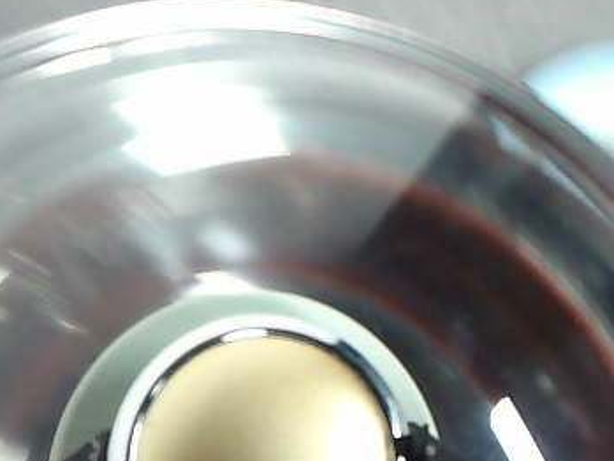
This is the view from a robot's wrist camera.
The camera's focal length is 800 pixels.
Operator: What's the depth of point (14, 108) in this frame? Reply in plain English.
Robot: Point (14, 108) lies at roughly 16.8 centimetres from the camera.
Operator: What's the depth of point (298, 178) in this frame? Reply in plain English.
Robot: Point (298, 178) lies at roughly 18.0 centimetres from the camera.
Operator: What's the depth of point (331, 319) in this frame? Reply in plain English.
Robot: Point (331, 319) lies at roughly 13.0 centimetres from the camera.
